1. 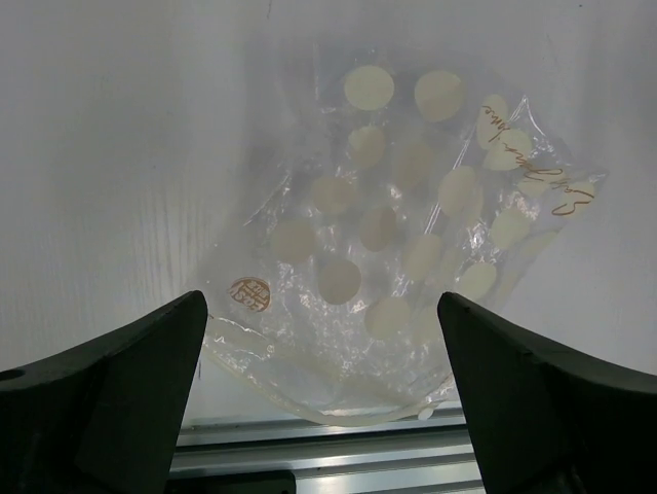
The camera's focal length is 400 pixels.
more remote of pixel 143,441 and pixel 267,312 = pixel 267,312
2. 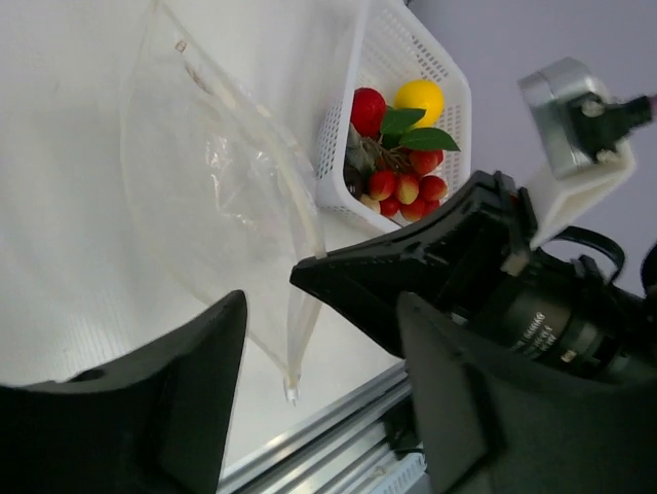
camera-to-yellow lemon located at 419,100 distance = 0.632m
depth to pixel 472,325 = 0.186m
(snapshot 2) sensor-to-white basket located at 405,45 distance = 0.620m
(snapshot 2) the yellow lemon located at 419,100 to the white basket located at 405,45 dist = 0.085m
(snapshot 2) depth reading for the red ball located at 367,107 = 0.551m
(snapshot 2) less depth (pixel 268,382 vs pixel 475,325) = pixel 475,325
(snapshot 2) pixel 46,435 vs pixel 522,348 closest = pixel 46,435
